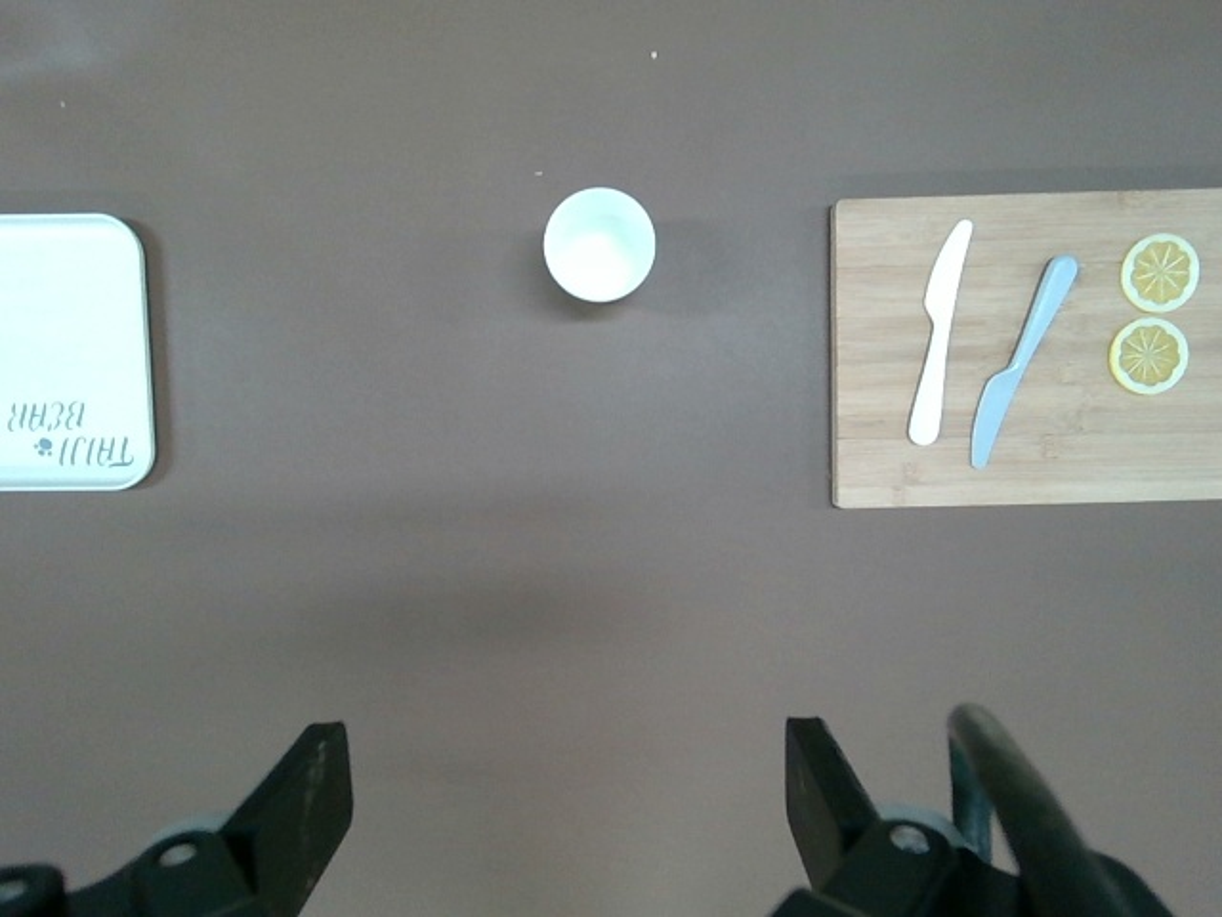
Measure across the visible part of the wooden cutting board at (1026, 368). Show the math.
Physical size ≈ 23.7 cm
Opposite edges: (1024, 196), (1029, 503)
Size in pixels = √((1029 - 1024)² + (503 - 196)²) = 307 px
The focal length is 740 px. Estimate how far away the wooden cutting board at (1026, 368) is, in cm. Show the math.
Distance from the camera = focal length × physical size / size in pixels = 740 × 23.7 / 307 = 57.1 cm
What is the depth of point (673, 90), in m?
0.572
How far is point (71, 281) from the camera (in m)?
0.592
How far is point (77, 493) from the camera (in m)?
0.608
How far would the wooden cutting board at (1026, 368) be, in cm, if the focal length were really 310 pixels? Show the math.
Distance from the camera = focal length × physical size / size in pixels = 310 × 23.7 / 307 = 23.9 cm
